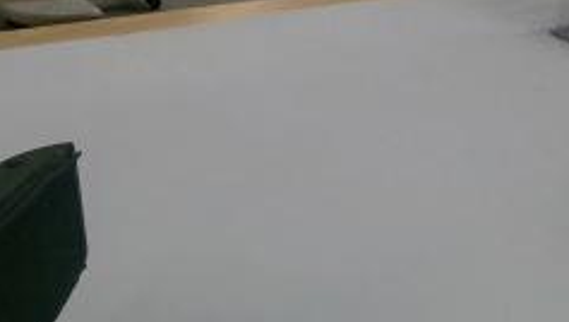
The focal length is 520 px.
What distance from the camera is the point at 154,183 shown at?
27.1cm

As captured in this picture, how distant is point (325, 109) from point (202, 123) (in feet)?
0.27

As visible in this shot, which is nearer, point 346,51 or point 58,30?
point 346,51

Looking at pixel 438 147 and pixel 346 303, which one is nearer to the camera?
pixel 346 303

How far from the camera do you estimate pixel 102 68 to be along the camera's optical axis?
1.233 ft

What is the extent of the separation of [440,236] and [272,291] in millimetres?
87

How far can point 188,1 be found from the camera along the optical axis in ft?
6.89

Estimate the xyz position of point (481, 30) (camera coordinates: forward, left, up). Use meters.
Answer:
(0.474, -0.180, 0.120)

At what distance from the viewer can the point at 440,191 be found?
278 mm

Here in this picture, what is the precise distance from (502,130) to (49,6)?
1881mm

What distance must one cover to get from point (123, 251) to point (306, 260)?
81 mm

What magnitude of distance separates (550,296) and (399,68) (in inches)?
8.62

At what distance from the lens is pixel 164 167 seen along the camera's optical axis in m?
0.28

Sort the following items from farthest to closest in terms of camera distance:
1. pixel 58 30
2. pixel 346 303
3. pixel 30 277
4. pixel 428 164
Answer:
pixel 58 30, pixel 428 164, pixel 346 303, pixel 30 277

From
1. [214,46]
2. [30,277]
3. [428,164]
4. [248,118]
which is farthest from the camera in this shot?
[214,46]

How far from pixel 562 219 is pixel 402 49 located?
212 mm

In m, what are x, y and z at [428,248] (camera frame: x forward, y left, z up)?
(0.243, -0.066, -0.040)

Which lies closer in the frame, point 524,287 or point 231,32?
point 524,287

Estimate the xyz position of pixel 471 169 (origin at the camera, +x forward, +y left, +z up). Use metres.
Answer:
(0.296, -0.105, -0.004)

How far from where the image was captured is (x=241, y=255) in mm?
234

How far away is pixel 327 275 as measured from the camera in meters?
0.23

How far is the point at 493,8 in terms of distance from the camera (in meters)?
0.53

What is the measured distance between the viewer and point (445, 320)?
21.1 centimetres
